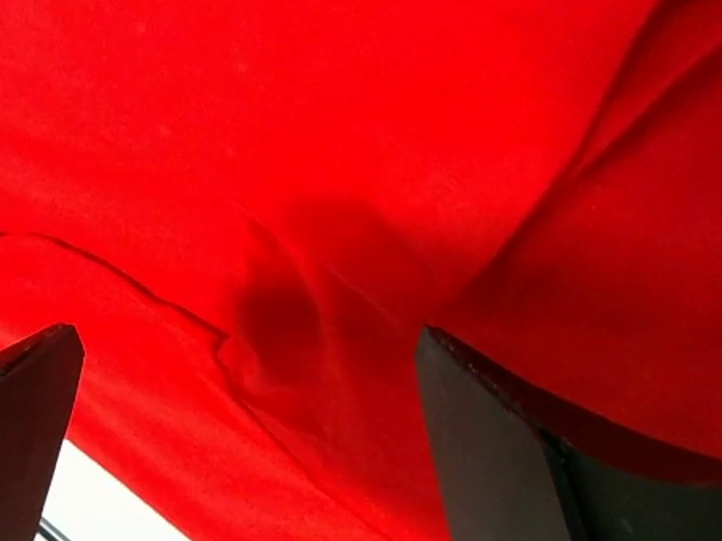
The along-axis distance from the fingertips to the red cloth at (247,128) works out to 0.056 meters.
